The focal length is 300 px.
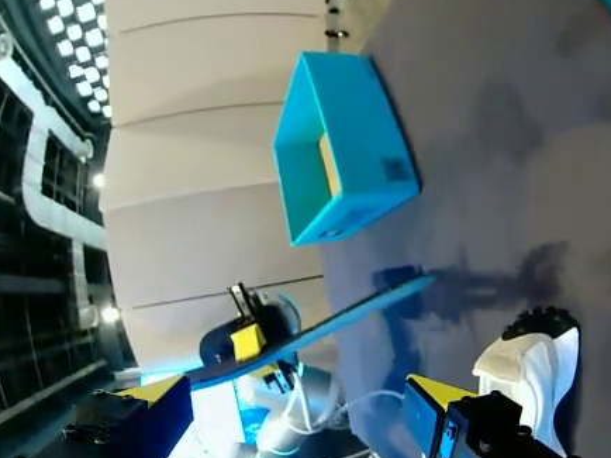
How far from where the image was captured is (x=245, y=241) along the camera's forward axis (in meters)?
1.891

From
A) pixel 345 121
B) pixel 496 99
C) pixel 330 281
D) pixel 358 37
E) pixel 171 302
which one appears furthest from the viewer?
pixel 358 37

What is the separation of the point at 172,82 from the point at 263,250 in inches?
58.41

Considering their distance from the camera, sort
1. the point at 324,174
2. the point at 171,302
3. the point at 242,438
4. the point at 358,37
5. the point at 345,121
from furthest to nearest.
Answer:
the point at 358,37 > the point at 171,302 > the point at 242,438 > the point at 324,174 > the point at 345,121

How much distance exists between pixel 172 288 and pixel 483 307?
1.827 metres

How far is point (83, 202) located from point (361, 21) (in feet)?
19.338

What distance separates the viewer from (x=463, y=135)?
345 millimetres

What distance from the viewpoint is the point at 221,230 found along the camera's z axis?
1.847m

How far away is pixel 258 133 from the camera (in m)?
2.093

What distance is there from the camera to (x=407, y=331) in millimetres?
531

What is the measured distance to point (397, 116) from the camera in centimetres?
48.0

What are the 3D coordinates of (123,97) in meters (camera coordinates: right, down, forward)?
(-1.377, -1.072, 1.824)

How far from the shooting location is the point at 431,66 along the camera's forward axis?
370 millimetres

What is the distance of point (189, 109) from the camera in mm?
2047

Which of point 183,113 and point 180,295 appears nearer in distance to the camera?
point 180,295

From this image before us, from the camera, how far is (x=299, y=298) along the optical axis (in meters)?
1.997

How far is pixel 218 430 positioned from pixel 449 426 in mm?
1936

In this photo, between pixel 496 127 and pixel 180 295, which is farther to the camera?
pixel 180 295

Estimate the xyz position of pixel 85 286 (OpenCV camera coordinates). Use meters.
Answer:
(-4.330, 0.968, 4.579)

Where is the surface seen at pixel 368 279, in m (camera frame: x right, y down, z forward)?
(0.147, 0.116, 0.676)

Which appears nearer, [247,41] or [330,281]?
[330,281]

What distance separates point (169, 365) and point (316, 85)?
199.1cm

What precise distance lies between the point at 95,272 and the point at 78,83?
380.4 centimetres
